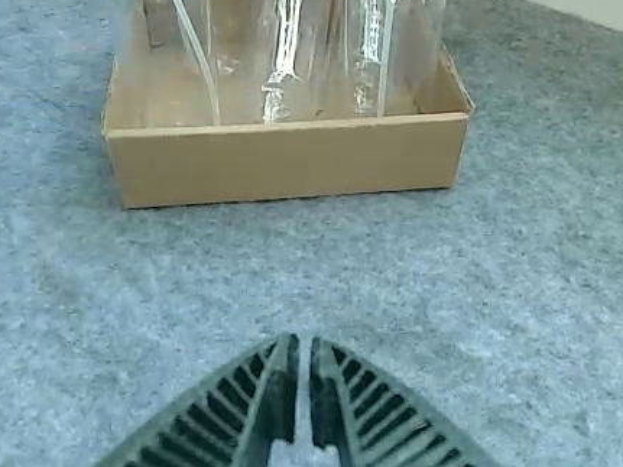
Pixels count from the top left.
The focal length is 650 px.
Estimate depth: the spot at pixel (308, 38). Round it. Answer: 33 centimeters
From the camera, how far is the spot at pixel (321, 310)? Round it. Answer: 25 centimeters
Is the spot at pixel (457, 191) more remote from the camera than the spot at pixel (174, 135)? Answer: yes
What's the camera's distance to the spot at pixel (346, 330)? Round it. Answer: 24 centimeters
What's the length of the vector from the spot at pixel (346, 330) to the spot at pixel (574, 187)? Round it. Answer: 14 centimeters
